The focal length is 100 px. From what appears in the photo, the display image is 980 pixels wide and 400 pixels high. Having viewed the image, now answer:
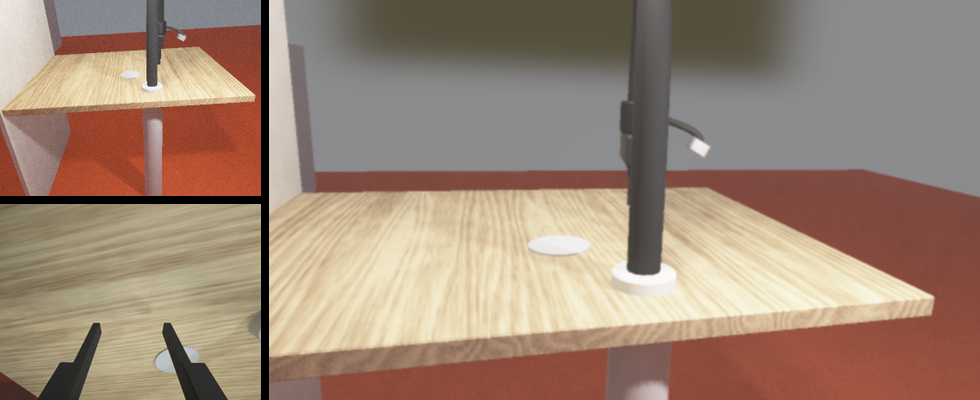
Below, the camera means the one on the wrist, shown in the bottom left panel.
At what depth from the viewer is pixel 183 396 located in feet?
1.127

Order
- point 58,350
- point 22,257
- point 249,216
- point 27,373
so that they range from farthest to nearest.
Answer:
point 27,373 → point 58,350 → point 22,257 → point 249,216

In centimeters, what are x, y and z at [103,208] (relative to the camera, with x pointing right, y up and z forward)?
(-3.1, 10.4, 11.4)

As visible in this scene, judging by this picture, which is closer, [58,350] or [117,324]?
[117,324]

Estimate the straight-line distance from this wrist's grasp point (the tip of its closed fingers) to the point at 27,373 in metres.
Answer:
0.346

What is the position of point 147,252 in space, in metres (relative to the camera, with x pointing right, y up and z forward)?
(0.023, 0.066, 0.135)

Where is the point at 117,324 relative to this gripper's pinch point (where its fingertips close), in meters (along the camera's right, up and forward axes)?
(-0.028, -0.006, 0.046)

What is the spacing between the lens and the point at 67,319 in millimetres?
189

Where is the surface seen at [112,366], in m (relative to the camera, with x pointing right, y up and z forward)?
(-0.046, -0.165, 0.261)

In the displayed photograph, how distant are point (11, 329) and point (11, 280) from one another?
0.374ft

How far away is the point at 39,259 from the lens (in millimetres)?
139

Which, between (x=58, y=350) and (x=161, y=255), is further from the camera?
(x=58, y=350)

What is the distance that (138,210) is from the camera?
11.5 cm

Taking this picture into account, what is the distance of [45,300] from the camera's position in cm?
17.0

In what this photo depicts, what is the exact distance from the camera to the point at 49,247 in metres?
0.133

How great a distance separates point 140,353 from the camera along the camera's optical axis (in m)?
0.235

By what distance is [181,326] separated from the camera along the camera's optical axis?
7.72 inches

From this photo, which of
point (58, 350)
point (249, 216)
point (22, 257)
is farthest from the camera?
point (58, 350)

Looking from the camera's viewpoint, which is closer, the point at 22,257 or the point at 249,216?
the point at 249,216

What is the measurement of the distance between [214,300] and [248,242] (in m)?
0.085

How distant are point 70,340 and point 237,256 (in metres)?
0.318

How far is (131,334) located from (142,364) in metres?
0.107

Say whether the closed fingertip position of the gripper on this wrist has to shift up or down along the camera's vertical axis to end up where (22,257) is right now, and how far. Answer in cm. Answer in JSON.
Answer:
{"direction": "up", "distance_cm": 9.8}

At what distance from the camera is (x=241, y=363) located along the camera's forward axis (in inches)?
9.95

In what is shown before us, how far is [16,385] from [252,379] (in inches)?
102.88

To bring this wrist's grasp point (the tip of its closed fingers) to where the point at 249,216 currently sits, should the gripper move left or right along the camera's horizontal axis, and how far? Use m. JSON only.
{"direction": "right", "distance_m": 0.134}

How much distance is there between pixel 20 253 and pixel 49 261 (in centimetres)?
3.6
